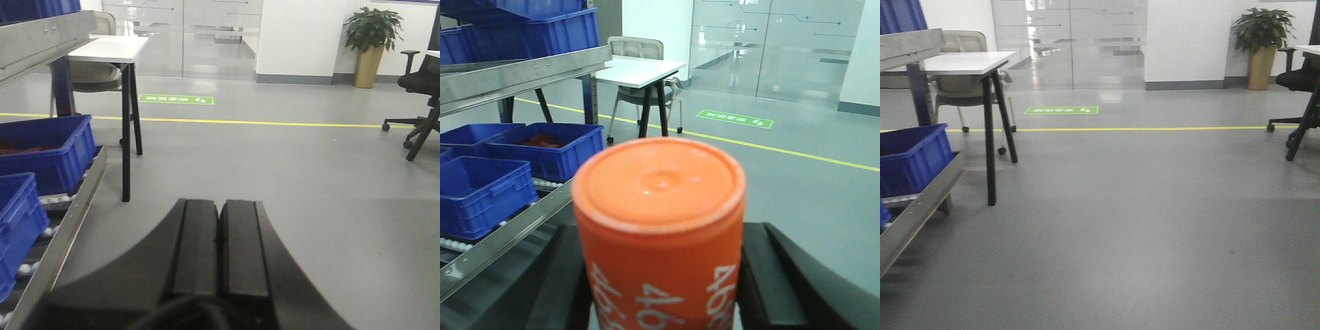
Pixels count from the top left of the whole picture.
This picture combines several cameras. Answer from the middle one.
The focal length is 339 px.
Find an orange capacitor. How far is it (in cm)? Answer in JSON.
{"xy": [659, 227], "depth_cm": 7.1}
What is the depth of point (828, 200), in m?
2.098
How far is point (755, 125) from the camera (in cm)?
326.0
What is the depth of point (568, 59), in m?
1.360
